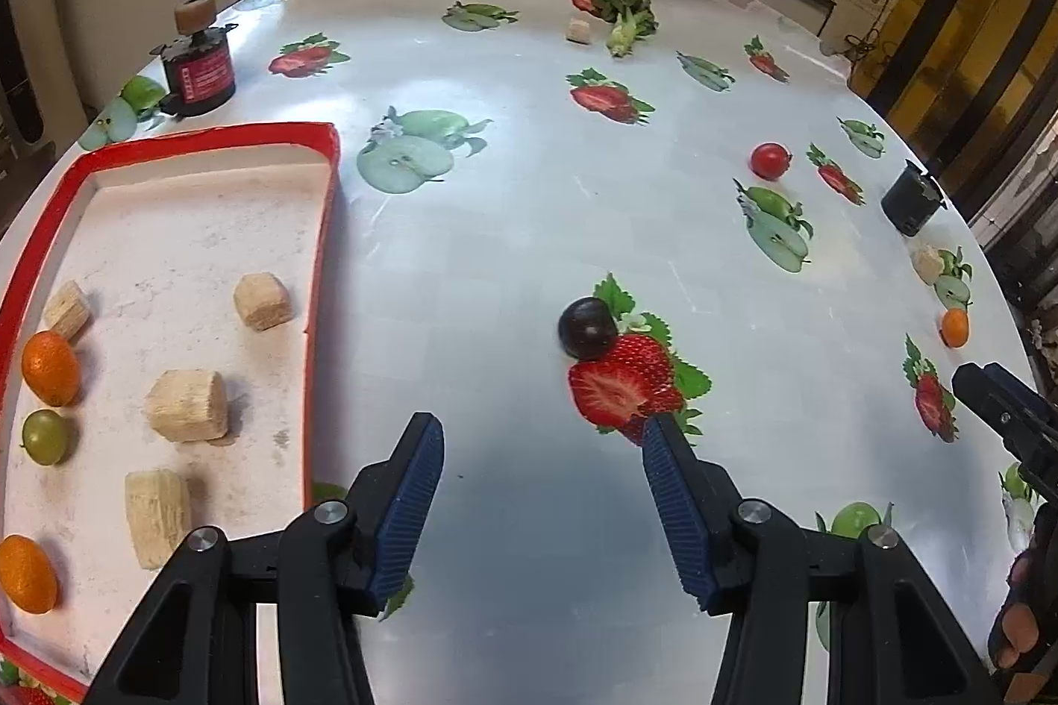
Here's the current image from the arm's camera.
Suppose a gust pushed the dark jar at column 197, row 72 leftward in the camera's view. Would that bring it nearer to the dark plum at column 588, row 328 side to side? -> no
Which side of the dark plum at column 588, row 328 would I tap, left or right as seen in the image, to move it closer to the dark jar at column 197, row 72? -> right
